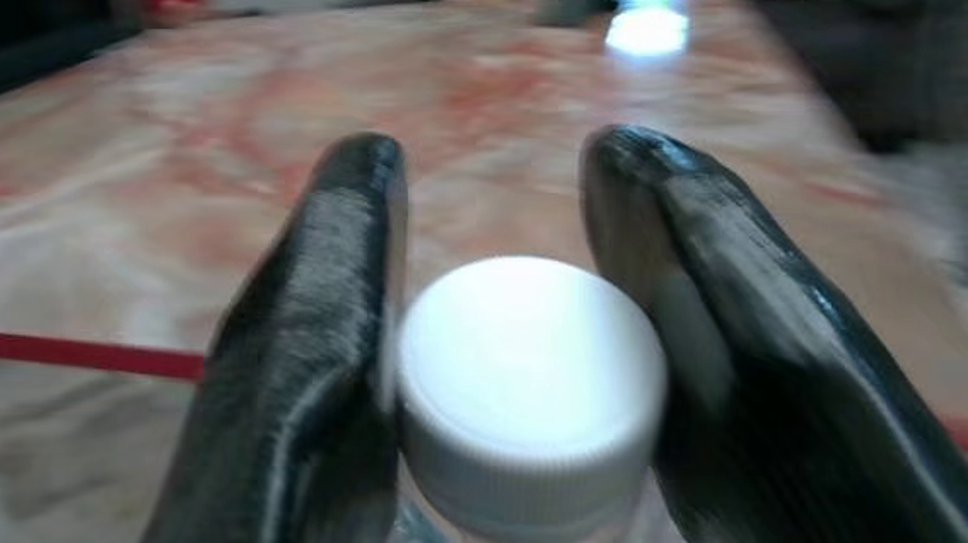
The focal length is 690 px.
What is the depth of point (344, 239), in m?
0.064
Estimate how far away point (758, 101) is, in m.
0.518
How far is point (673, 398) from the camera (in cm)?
6.5
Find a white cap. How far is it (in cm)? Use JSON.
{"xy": [533, 366], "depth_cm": 6.4}
